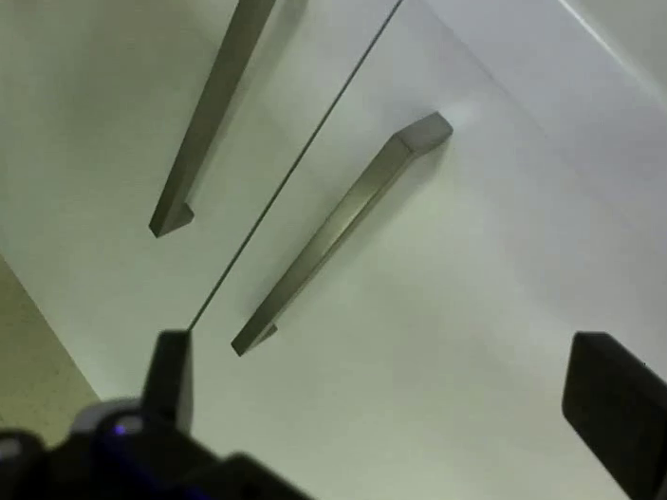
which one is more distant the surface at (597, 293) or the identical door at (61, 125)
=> The identical door at (61, 125).
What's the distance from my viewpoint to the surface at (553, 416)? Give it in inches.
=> 14 in.
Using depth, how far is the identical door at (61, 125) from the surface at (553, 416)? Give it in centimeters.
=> 49 cm.
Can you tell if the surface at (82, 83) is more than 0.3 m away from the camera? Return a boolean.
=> True
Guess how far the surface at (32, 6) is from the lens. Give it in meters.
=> 0.57 m.
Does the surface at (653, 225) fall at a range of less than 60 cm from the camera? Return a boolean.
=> True
